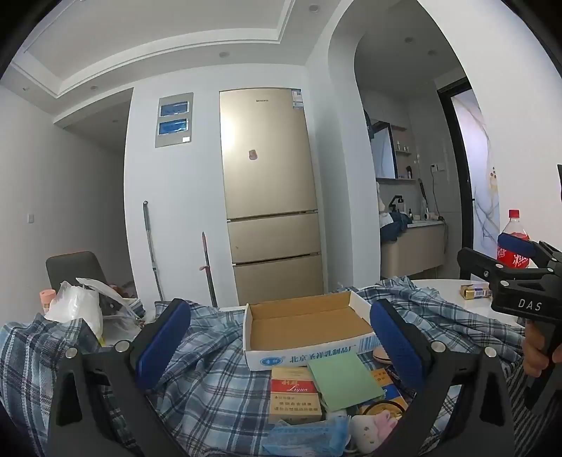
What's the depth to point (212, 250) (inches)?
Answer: 64.6 inches
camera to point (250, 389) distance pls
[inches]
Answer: 9.4 inches
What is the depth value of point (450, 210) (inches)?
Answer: 63.2 inches
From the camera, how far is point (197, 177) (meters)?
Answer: 1.575 meters
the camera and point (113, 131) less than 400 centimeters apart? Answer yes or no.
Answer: Yes
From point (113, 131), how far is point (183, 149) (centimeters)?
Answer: 189.8 centimeters
